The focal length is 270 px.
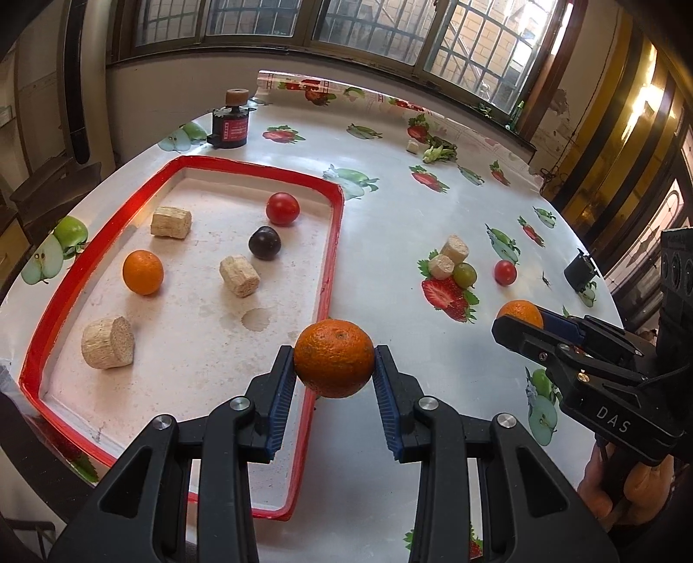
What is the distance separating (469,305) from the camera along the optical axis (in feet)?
0.84

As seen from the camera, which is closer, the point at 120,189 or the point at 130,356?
the point at 130,356

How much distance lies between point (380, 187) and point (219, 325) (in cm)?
28.5

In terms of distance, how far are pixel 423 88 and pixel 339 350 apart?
4.558 ft

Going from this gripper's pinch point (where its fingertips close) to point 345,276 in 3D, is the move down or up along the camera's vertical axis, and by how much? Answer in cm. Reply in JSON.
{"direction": "up", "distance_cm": 4.2}

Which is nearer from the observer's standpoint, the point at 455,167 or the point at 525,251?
the point at 525,251

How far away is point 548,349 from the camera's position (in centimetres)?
10.5

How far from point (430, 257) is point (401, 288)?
7.1cm

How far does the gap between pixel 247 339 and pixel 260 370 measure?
0.081 ft

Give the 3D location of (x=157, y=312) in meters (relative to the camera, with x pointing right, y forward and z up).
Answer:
(-0.131, 0.168, -0.021)

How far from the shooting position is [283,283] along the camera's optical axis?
215 mm

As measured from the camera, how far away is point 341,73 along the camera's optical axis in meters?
1.01

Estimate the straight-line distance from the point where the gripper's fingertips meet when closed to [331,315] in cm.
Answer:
7.9

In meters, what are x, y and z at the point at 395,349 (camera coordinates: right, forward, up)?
(0.050, 0.203, -0.051)

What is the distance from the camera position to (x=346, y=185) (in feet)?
1.11

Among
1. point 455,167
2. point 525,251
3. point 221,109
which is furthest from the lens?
point 455,167

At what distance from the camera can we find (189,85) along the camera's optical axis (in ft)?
3.48

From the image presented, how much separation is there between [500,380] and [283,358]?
214mm

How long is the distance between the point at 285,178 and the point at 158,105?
169.2 cm

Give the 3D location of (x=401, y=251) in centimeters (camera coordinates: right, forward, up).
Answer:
(7.4, 27.9, 3.5)

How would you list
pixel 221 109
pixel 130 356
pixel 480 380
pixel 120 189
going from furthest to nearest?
pixel 221 109 → pixel 120 189 → pixel 480 380 → pixel 130 356

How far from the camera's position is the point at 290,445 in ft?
0.46

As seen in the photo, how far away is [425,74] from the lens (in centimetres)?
99.8

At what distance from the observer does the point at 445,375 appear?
7.76 inches

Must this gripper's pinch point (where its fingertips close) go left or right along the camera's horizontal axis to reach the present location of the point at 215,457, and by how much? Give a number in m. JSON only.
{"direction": "left", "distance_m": 0.029}

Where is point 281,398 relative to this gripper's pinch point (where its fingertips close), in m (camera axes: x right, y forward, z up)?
(-0.017, -0.047, -0.004)

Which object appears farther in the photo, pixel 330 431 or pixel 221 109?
pixel 221 109
